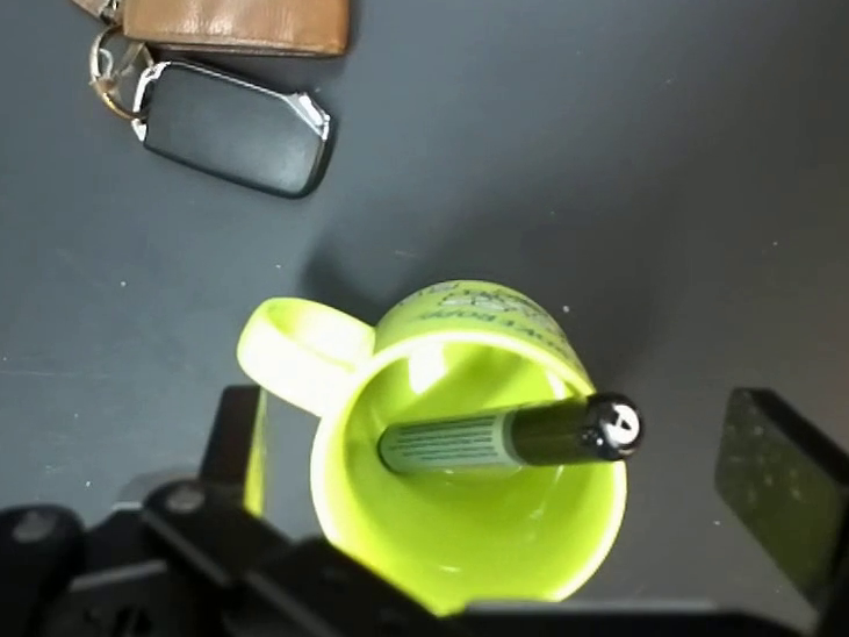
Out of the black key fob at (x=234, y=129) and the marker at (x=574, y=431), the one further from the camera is the black key fob.
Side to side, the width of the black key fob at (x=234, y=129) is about 3.6 centimetres.
